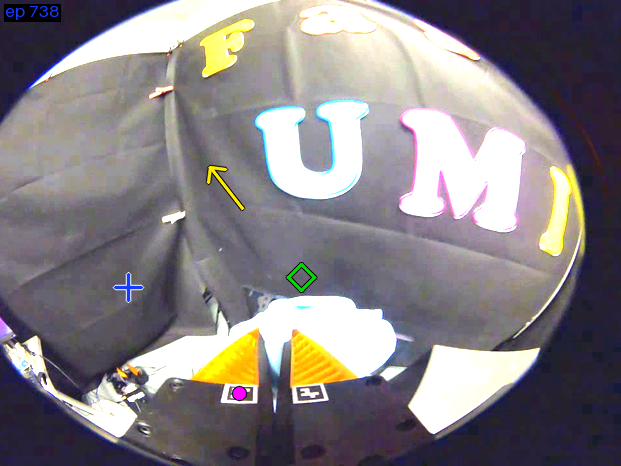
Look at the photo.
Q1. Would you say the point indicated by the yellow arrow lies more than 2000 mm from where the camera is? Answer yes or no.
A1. No

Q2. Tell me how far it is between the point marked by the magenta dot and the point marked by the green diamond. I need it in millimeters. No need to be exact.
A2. 741 mm

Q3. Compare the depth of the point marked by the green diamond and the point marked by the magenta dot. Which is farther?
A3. The point marked by the green diamond

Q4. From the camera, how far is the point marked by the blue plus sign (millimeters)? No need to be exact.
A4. 708 mm

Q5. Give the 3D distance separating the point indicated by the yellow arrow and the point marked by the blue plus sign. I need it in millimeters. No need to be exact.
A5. 771 mm

